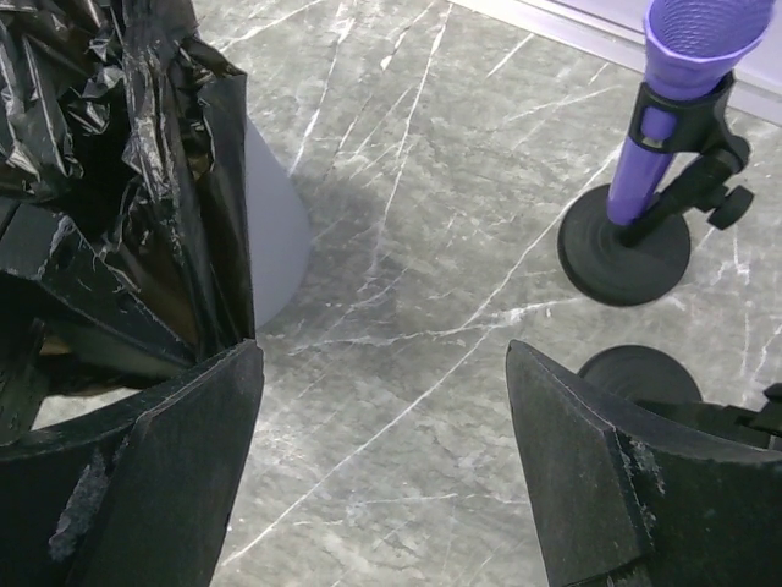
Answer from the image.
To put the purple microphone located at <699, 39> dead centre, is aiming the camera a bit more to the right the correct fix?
yes
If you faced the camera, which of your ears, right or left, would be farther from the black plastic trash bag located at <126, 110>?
left
